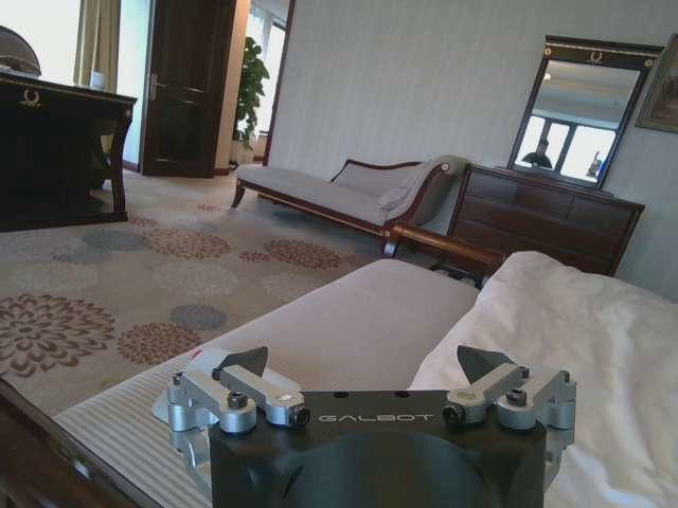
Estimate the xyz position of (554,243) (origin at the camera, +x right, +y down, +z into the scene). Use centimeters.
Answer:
(144.6, -10.8, 283.3)

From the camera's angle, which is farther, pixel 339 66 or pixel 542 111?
pixel 339 66

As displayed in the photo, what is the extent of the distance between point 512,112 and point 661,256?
1.50 metres

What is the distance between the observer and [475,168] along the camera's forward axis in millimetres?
2979

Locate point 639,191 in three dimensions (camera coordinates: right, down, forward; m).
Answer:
(2.124, -0.492, 2.965)

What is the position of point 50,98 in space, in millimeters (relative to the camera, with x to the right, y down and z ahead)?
(-1486, -822, 2111)

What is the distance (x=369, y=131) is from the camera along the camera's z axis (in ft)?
12.36

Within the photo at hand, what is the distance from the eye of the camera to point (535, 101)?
3121mm

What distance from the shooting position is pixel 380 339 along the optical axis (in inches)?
41.41

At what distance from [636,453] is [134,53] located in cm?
450.8

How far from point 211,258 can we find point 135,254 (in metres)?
0.41

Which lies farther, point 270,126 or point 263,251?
point 270,126

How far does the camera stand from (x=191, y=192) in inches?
151.72

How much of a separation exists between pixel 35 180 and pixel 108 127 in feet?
1.91

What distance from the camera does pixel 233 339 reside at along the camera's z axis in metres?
0.91

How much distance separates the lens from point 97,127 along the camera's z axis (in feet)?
8.89

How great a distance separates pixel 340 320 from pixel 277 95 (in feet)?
11.64

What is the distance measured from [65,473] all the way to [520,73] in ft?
11.80

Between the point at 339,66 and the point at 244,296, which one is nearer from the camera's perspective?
the point at 244,296

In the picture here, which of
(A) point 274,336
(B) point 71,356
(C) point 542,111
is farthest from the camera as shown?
(C) point 542,111

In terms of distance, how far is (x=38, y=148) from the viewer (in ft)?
7.90

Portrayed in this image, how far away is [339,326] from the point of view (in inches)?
42.02

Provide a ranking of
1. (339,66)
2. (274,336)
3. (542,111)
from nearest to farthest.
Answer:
(274,336), (542,111), (339,66)
